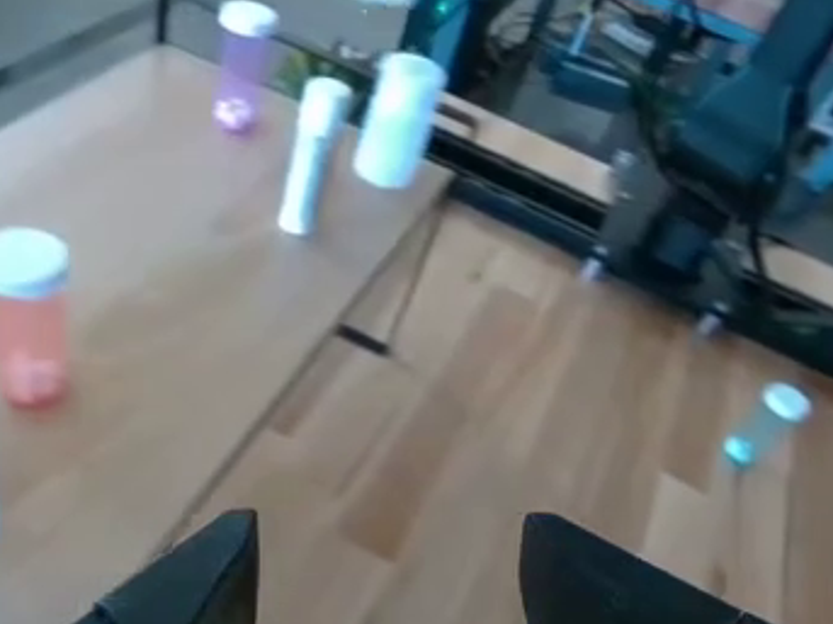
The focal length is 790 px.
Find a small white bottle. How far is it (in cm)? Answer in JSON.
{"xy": [324, 95], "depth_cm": 33.0}
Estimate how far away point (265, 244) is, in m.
0.363
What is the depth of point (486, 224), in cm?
69.1
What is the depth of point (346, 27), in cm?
283.9
